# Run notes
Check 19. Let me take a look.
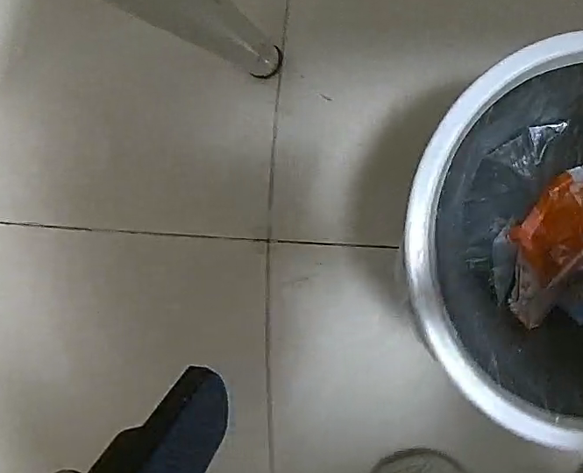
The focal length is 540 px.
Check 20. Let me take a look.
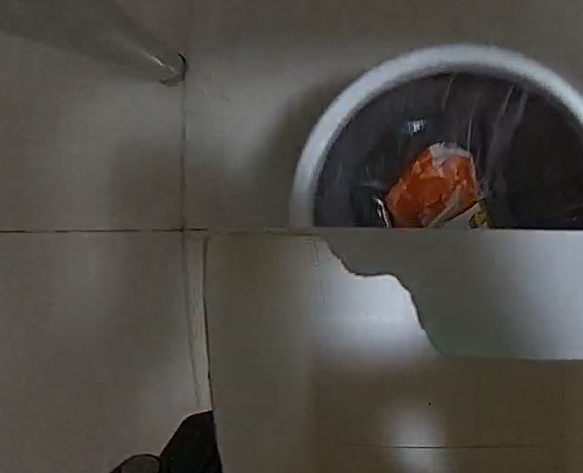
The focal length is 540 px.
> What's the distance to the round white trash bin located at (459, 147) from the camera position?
0.469m.
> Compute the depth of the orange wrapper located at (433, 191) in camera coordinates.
0.476m.
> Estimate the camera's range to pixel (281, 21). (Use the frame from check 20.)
0.630m.
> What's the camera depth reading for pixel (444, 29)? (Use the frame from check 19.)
0.542m.
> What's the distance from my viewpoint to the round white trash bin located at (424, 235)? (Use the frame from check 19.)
0.323m.
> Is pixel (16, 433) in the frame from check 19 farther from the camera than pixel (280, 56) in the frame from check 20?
Yes.
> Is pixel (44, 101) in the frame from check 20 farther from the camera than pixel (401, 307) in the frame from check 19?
Yes.
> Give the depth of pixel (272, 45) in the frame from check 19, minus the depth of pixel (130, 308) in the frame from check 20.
-0.117m.
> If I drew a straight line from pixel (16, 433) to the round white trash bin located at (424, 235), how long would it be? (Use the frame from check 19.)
0.734m.
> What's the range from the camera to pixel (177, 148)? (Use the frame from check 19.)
0.632m.
